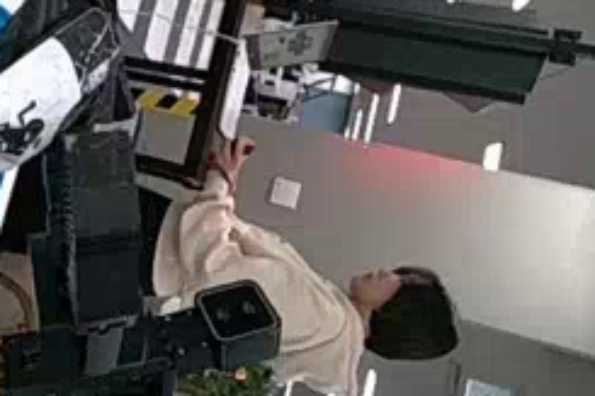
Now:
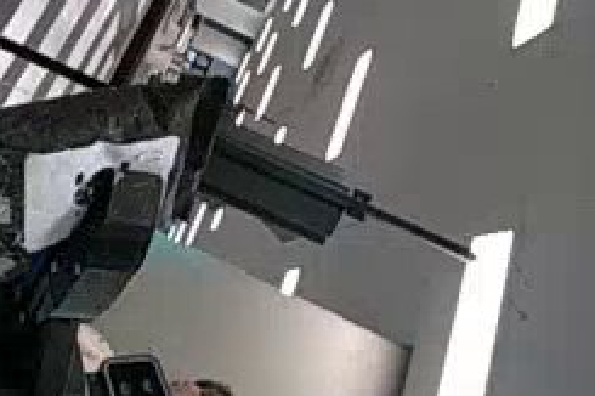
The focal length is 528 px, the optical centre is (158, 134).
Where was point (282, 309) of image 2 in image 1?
[490, 188]
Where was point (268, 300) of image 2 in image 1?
[471, 181]
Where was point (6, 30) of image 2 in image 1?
out of view
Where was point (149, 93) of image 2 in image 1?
moved
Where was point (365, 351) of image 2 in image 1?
out of view
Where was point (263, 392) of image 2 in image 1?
[479, 276]
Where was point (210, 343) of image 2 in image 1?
[407, 234]
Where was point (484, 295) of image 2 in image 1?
out of view
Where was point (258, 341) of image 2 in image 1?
[463, 224]
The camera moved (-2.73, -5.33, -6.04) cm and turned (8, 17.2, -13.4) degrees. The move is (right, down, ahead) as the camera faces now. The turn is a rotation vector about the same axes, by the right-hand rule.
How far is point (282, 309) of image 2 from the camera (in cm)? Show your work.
In image 1: (490, 188)
Lens distortion: small
With the camera's turn undone = (490, 188) rotated by (-8, -17.2, 13.4) degrees = (280, 304)
Shift in y = 304 − 309 = -5 px, too small to triangulate
Estimated depth ≈ 242.0 cm
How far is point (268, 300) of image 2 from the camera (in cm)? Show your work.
In image 1: (471, 181)
Lens distortion: small
With the camera's turn undone = (471, 181) rotated by (-8, -17.2, 13.4) degrees = (266, 295)
Shift in y = 295 − 300 = -5 px, too small to triangulate
Estimated depth ≈ 243.5 cm
